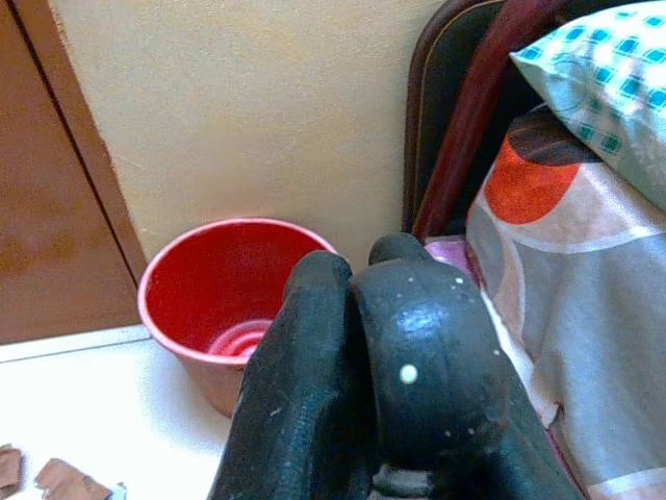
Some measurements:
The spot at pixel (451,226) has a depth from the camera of 62.6 cm.
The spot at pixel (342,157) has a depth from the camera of 62.3 cm.
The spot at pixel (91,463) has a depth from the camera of 66.8 cm.
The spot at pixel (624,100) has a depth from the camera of 34.8 cm.
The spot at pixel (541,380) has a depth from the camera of 44.6 cm.
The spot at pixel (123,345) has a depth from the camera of 80.1 cm.
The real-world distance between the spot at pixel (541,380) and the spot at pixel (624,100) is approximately 28.3 cm.
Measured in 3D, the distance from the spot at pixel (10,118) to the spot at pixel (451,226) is 58.5 cm.
